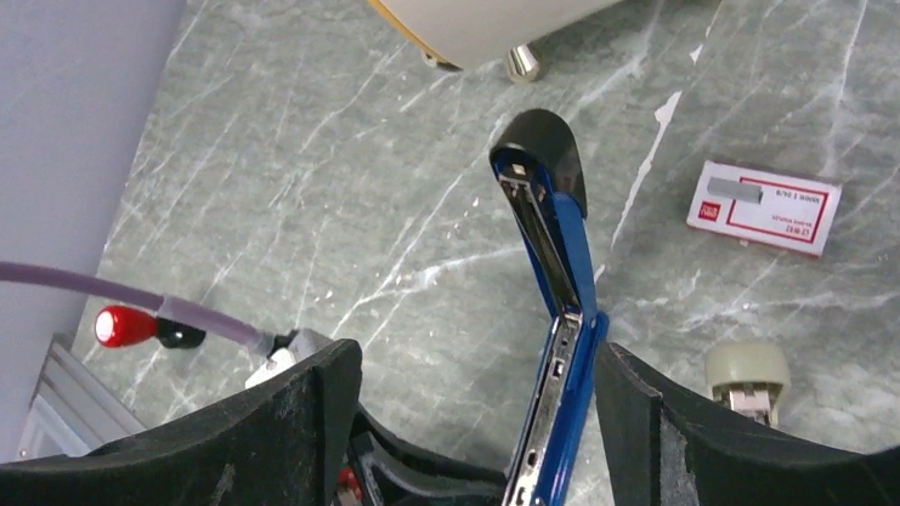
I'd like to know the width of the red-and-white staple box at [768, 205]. 3.7 centimetres.
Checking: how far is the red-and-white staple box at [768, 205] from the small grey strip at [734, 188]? 1.9 centimetres.
